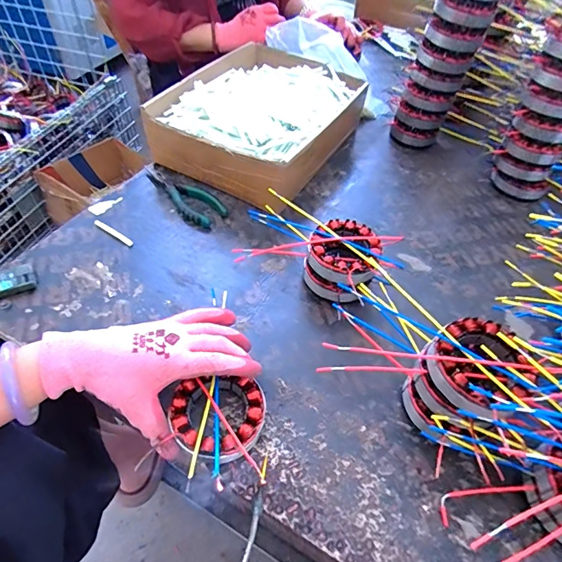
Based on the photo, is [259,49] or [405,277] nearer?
[405,277]

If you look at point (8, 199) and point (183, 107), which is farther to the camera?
point (8, 199)

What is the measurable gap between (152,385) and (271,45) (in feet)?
2.23

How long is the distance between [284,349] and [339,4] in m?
1.27

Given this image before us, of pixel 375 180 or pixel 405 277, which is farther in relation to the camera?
pixel 375 180

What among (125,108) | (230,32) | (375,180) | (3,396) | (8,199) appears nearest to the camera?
(3,396)

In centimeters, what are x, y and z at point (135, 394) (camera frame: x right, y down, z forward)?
(-12.2, 9.5, 33.7)

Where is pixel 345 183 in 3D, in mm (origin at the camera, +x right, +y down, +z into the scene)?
(105, -160, 653)

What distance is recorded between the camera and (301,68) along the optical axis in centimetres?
71.9

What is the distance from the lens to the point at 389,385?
425 mm

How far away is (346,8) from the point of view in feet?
4.15

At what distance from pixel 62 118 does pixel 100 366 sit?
1.02 meters

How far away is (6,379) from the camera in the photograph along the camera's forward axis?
0.31m

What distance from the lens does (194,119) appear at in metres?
0.59

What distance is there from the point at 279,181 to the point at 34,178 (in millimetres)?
825

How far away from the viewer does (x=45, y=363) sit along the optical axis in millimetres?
312

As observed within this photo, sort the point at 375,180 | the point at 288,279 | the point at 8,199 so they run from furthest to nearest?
the point at 8,199
the point at 375,180
the point at 288,279

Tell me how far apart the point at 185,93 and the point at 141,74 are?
54.7cm

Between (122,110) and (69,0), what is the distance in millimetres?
297

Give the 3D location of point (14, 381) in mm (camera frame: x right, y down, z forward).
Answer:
(-208, 79, 312)

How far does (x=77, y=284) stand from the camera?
47.9 centimetres

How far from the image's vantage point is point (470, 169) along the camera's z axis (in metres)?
0.69

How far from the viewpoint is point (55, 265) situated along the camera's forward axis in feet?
1.62
